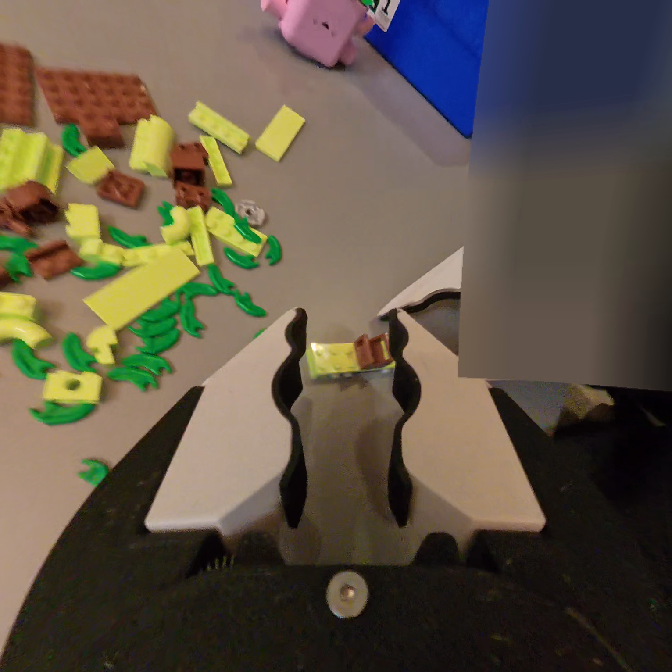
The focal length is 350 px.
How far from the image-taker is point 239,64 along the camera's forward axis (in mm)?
258

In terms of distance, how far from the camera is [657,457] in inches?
8.80

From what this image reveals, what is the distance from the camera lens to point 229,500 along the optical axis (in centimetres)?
6.6

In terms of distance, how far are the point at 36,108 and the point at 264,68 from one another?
146 mm

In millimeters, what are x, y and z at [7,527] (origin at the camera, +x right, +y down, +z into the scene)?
(-112, 67, 124)

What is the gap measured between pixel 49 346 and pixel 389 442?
0.526 feet

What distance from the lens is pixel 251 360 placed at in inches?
4.18

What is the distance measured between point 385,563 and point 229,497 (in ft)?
0.44

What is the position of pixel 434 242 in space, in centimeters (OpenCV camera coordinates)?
(7.6, -6.9, 26.7)

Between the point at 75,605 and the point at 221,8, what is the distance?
353 mm

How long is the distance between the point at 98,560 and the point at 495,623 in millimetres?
61

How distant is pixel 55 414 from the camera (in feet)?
0.46

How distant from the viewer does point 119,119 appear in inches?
7.90

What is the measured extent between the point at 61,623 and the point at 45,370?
125 mm

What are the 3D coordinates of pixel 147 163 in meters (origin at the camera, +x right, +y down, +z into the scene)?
(-0.094, -0.086, 0.190)

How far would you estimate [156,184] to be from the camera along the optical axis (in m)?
0.20

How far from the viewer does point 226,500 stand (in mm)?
66

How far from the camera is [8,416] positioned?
0.14 m
